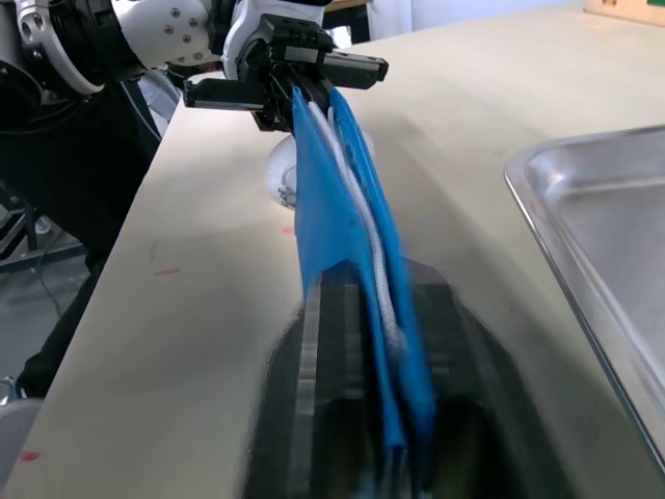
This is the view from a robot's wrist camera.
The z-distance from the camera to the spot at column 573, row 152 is 24 centimeters.
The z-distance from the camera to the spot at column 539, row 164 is 24 centimeters.
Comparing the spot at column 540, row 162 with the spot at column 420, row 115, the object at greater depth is the spot at column 420, row 115.
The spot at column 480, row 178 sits 27 centimeters from the camera.
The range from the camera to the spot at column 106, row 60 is 27 centimeters.
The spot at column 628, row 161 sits 24 centimeters from the camera.
